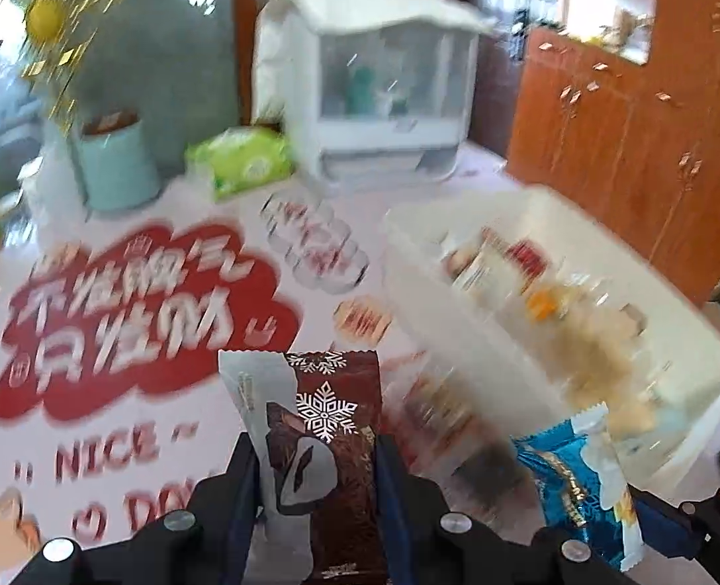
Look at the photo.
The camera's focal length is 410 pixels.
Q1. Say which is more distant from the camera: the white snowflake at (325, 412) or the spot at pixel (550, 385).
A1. The spot at pixel (550, 385) sits farther back.

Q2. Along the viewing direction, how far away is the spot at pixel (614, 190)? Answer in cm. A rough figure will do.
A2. Maybe 160 centimeters.

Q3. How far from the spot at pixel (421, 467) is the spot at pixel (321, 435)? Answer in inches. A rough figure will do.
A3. I'd say 7 inches.

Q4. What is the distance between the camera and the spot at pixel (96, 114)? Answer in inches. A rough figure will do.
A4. Estimated at 20 inches.

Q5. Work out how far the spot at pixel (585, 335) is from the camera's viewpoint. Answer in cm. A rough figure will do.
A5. Looks like 28 centimeters.

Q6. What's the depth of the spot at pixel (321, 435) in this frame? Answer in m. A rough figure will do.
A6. The depth is 0.11 meters.

